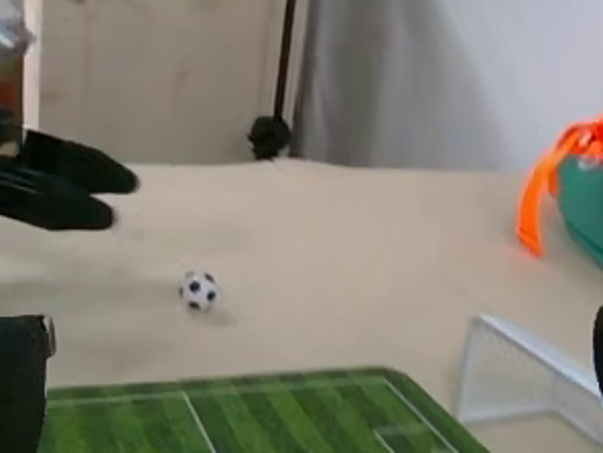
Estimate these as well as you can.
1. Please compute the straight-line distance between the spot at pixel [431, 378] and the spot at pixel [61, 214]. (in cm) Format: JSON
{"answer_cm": 21.6}
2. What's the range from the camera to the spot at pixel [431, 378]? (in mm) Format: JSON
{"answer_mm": 415}
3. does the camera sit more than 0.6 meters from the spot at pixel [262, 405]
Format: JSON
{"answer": false}
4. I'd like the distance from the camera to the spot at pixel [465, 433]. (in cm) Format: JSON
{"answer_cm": 36.0}
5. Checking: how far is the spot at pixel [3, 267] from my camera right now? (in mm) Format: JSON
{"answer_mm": 485}
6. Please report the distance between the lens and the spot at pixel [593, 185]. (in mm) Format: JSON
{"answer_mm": 647}
